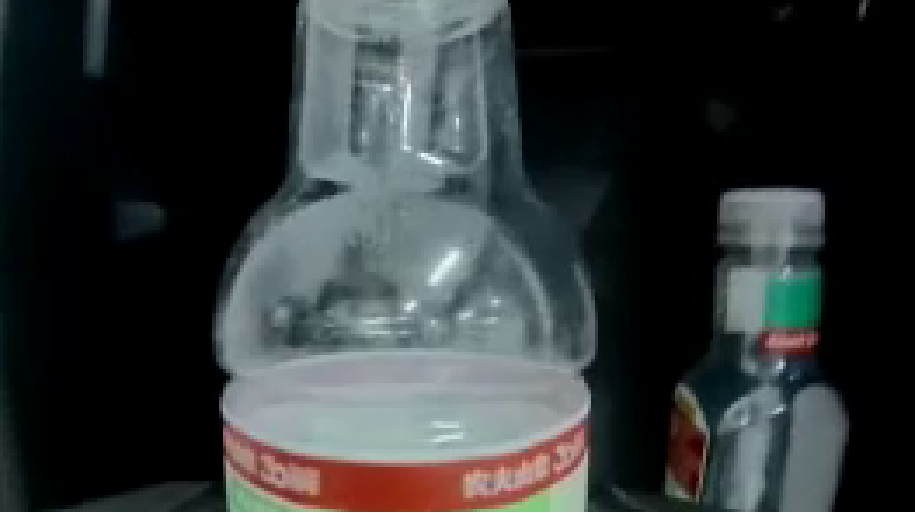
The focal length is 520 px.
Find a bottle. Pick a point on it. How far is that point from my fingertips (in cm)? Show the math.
Where the fingertips would meet: pixel (384, 487), depth ≈ 10.7 cm
Bottle: pixel (405, 311), depth ≈ 6.4 cm
Forward = object depth − fingertip depth = 6.4 − 10.7 = -4.3 cm
Right of the fingertips ≈ 0.6 cm
Down from the fingertips ≈ -4.4 cm
Distance = √(forward² + right² + down²) = √((-4.3)² + 0.6² + (-4.4)²) = 6.2 cm
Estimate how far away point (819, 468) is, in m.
0.158
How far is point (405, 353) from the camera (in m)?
0.063
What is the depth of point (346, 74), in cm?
7.5
